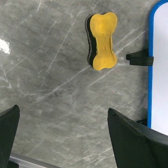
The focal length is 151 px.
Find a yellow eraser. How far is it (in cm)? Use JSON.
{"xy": [102, 40], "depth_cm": 19.7}
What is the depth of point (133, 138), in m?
0.088
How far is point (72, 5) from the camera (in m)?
0.187
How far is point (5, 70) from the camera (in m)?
0.209
